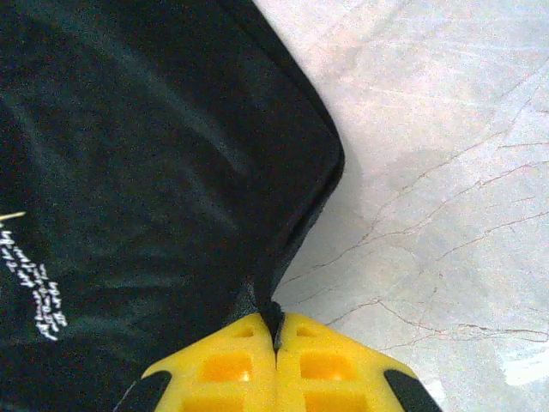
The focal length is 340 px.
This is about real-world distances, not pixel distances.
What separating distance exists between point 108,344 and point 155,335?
0.040 m

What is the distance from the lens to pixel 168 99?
18.0 centimetres

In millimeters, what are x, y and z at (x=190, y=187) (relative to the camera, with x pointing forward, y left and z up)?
(180, 43, 11)

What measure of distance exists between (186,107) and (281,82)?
5.3 centimetres

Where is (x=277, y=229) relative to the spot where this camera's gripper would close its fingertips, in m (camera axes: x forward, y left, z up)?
(0.071, -0.002, 0.024)

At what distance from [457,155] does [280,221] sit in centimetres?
8.1

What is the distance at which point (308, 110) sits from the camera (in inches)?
6.04

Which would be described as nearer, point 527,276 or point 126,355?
point 527,276

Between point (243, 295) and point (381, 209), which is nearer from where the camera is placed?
point (381, 209)

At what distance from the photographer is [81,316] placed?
0.722 ft

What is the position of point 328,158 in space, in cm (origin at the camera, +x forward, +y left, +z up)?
(15.1, -2.6, 2.2)

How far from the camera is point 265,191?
16.5cm

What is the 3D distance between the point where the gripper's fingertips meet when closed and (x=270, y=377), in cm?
3.2

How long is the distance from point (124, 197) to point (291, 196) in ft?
0.342

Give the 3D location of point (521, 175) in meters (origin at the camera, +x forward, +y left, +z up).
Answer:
(0.125, -0.094, 0.012)

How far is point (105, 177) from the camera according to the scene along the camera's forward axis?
20.5 cm

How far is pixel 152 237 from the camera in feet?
0.637

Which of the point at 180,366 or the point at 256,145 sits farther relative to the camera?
the point at 256,145

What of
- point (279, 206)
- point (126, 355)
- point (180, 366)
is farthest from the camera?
point (126, 355)

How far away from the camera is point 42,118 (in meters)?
0.221

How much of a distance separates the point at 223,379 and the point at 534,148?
13.3 centimetres

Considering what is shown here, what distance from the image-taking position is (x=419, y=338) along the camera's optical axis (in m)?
0.144

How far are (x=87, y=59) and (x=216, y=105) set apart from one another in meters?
0.096

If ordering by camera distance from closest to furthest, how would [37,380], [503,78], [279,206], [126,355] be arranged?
[503,78] → [279,206] → [126,355] → [37,380]

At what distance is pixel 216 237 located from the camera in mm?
178

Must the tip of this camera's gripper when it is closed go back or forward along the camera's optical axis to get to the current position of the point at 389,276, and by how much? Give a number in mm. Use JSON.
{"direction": "forward", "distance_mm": 54}

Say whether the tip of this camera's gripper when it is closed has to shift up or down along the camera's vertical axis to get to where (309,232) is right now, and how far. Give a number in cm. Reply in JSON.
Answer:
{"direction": "up", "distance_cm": 2.3}
